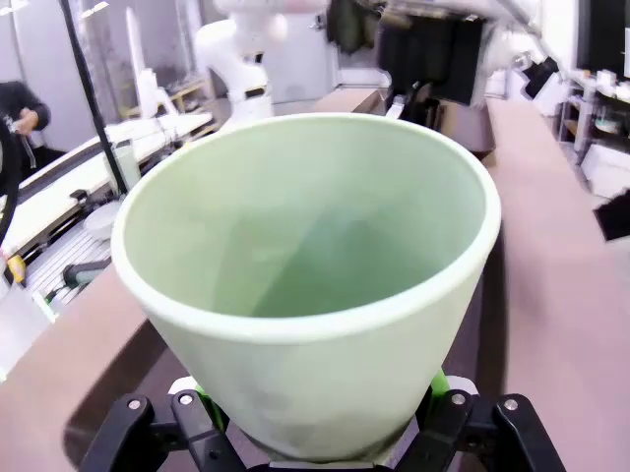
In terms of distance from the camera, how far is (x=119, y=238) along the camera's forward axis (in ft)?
0.226

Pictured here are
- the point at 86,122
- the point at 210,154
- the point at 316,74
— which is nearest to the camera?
the point at 210,154

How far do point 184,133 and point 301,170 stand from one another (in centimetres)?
118.3

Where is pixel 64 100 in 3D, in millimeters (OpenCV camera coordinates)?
(-2083, -1200, 2243)

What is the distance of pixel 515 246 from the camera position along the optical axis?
358mm

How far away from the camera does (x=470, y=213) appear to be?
0.266 feet

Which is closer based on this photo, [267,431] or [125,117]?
[267,431]

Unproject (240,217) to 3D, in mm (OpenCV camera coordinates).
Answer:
(-26, -9, 116)

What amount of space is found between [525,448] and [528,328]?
24.1cm

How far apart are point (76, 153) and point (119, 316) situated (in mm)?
1159

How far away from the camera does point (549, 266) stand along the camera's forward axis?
32.6cm

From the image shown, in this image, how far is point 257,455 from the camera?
0.685 feet

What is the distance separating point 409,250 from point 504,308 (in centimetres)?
19.3

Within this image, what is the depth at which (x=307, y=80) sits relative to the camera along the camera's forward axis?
424.2 centimetres

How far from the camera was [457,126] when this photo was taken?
663 mm

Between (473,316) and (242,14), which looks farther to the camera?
(242,14)

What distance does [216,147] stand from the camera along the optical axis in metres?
0.102

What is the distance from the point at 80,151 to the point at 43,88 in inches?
70.26

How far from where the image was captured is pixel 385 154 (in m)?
0.106

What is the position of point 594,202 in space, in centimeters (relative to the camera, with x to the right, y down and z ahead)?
(195.4, -31.4, 198.1)

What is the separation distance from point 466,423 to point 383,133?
3.49 inches

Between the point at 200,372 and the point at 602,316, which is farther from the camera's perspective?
the point at 602,316

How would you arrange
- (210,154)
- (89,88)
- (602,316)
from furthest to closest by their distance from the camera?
(89,88) > (602,316) > (210,154)
